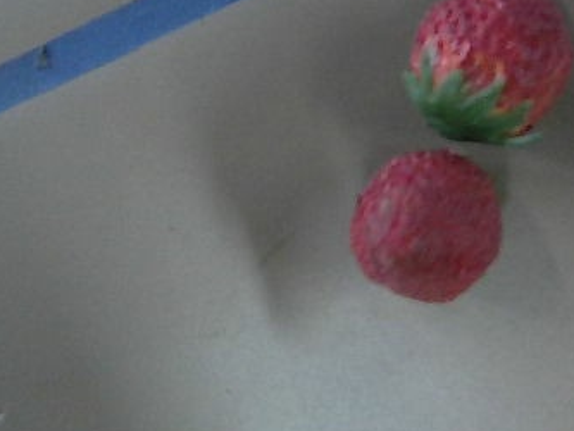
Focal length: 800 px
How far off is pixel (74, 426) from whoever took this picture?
The depth is 20.3 cm.
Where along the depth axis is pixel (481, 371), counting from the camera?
The depth is 18.1 cm.
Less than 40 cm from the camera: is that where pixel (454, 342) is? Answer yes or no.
yes
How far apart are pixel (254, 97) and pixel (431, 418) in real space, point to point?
Somewhere around 8.4 cm.
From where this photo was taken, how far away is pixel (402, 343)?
About 18.4 cm.
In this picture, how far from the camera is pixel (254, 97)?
Roughly 18.0 cm.
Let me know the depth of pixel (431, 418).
Somewhere near 18.6 cm.
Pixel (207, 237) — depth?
Roughly 18.8 cm.
